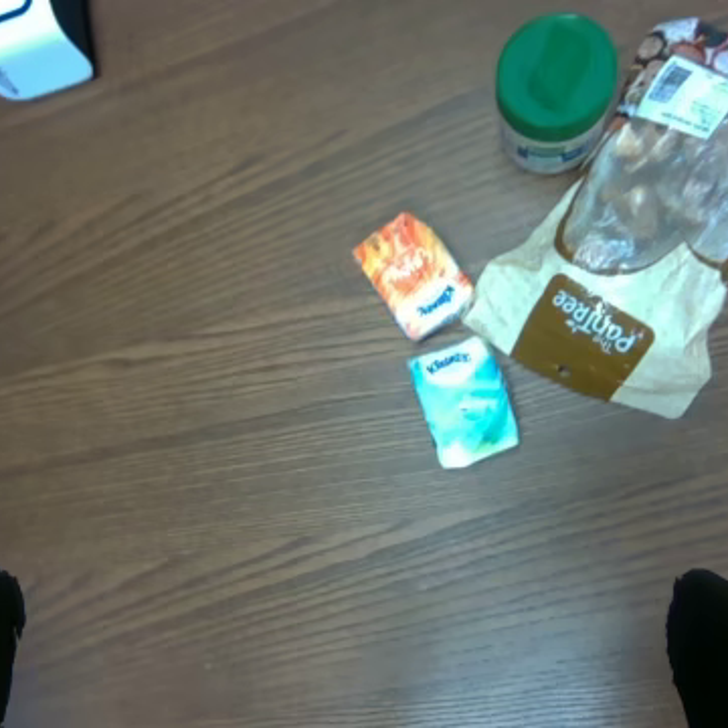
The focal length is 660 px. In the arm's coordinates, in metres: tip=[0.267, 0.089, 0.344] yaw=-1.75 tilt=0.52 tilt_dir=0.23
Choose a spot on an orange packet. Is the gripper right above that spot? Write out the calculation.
Orange packet: pixel (405, 259)
Going straight down, the gripper lands at: (476, 440)
Gap right in the picture ≈ -0.047 m
Gap up in the picture ≈ 0.118 m
Picture right, in the arm's axes = (cos(yaw), sin(yaw)) = (cos(-1.75), sin(-1.75)) = (-0.178, -0.984)
Picture up, in the arm's axes = (-sin(yaw), cos(yaw)) = (0.984, -0.178)
Move = gap right × picture right + gap up × picture up = -0.047 × (-0.178, -0.984) + 0.118 × (0.984, -0.178) = (0.124, 0.025) m
Target = tip + move = (0.267, 0.089) + (0.124, 0.025) = (0.391, 0.114) m
Distance to move = √(0.124² + 0.025²) = 0.126 m
Lined up (within 0.02 m)? 0.126 ≥ 0.02, so no
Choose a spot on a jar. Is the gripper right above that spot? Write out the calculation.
Jar: pixel (557, 67)
Going straight down, the gripper lands at: (476, 440)
Gap right in the picture ≈ 0.047 m
Gap up in the picture ≈ 0.210 m
Picture right, in the arm's axes = (cos(yaw), sin(yaw)) = (cos(-1.75), sin(-1.75)) = (-0.178, -0.984)
Picture up, in the arm's axes = (-sin(yaw), cos(yaw)) = (0.984, -0.178)
Move = gap right × picture right + gap up × picture up = 0.047 × (-0.178, -0.984) + 0.210 × (0.984, -0.178) = (0.198, -0.084) m
Target = tip + move = (0.267, 0.089) + (0.198, -0.084) = (0.465, 0.005) m
Distance to move = √(0.198² + (-0.084)²) = 0.215 m
Lined up (within 0.02 m)? 0.215 ≥ 0.02, so no
